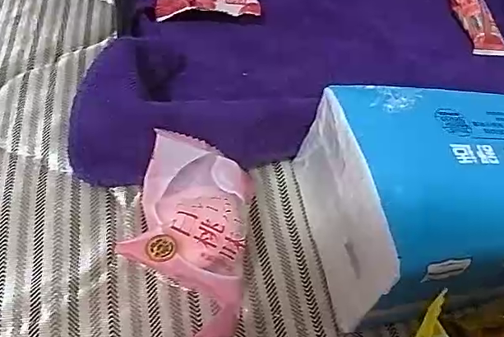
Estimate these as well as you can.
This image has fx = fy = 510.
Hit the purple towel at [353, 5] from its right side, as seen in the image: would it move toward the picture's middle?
yes
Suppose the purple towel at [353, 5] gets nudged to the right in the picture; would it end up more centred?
no
